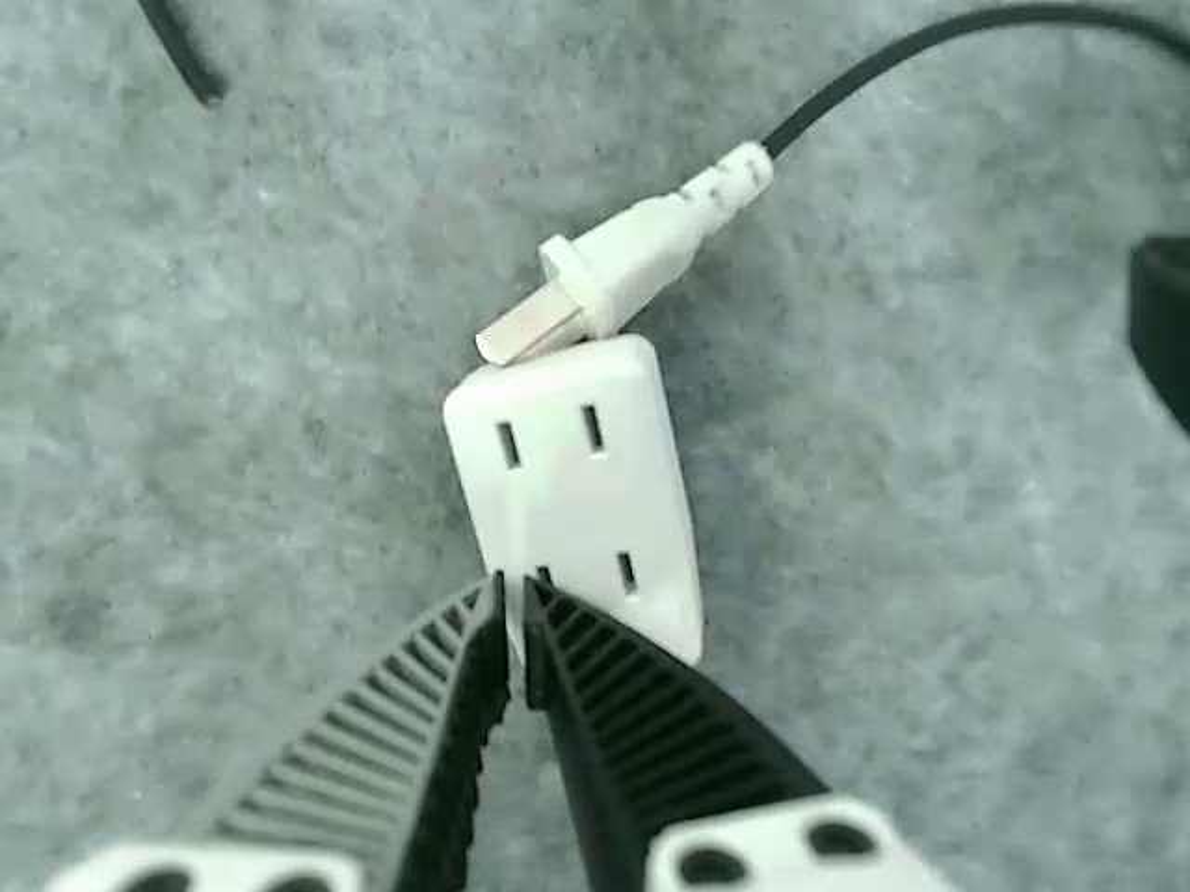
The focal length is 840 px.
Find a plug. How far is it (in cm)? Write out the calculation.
Pixel: (605, 274)
Endpoints: (607, 220), (648, 302)
Span in the image = √((648 - 607)² + (302 - 220)²) = 92 px
Physical span ≈ 1.3 cm
Distance from the camera = focal length · physical span / span in the image = 840 · 1.3 / 92 = 11.9 cm
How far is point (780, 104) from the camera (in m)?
0.146
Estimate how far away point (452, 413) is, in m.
0.114
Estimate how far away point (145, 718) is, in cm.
13.0
